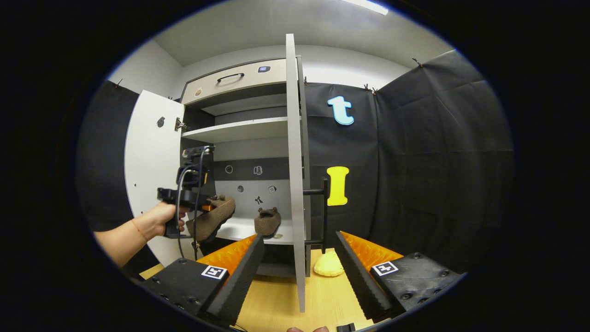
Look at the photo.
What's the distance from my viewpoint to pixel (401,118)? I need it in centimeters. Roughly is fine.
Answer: 75 cm.
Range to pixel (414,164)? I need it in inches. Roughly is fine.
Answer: 27 in.
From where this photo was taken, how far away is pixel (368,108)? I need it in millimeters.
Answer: 1033 mm.
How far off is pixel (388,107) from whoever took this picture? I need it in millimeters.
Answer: 865 mm.
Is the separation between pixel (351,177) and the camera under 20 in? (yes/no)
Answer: No.
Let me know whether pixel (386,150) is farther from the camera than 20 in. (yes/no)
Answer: Yes.
